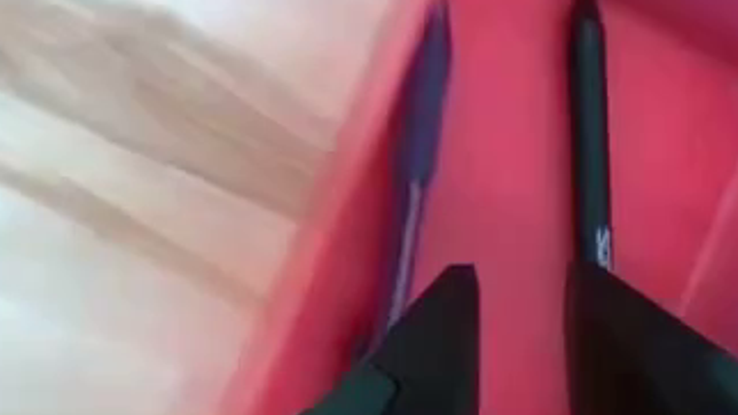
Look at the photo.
Along the viewing direction, how far away is pixel (347, 14)? Tell me briefly.
Somewhere near 19.3 cm.
distance from camera to pixel (273, 301)? Tell me briefly.
Maybe 20.1 cm.
Would you say pixel (461, 404) lies more than 20 cm from where the camera is? (yes/no)
No.
Tell me the distance from the camera to pixel (585, 230). Tell me briefly.
Around 20.9 cm.
